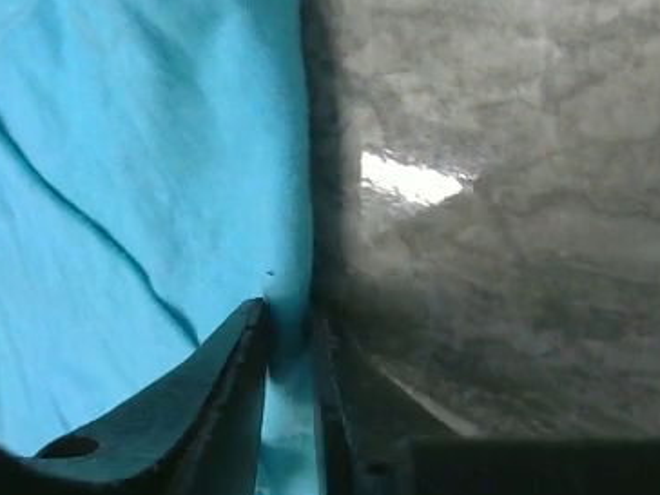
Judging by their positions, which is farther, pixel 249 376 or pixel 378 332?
pixel 378 332

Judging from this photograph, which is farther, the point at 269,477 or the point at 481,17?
the point at 269,477

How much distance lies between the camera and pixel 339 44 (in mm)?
125

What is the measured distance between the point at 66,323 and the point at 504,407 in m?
0.141

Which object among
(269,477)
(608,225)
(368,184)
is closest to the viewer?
(608,225)

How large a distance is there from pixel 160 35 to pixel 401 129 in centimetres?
4.9

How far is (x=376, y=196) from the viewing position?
5.20 inches

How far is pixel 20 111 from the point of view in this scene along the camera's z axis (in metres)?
0.187

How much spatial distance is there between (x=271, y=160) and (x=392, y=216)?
0.025m

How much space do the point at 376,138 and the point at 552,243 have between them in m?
0.036

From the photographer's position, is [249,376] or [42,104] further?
[42,104]

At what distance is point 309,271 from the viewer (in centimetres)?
14.5

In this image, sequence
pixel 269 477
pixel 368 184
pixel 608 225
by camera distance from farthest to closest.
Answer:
pixel 269 477, pixel 368 184, pixel 608 225

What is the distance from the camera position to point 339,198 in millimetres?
138

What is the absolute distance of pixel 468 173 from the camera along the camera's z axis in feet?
0.388

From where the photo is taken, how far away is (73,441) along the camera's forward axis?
0.078 m

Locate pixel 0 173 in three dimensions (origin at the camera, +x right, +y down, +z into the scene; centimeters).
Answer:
(-9.7, -2.2, 20.6)

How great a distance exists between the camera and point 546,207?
112 millimetres

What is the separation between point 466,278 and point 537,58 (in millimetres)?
40

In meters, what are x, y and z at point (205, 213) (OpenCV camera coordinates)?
(-0.027, -0.008, 0.154)

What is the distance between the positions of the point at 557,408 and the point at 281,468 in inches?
2.81

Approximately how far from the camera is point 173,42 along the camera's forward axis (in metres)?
0.133

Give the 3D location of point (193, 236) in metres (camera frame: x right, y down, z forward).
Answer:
(-0.031, -0.002, 0.160)
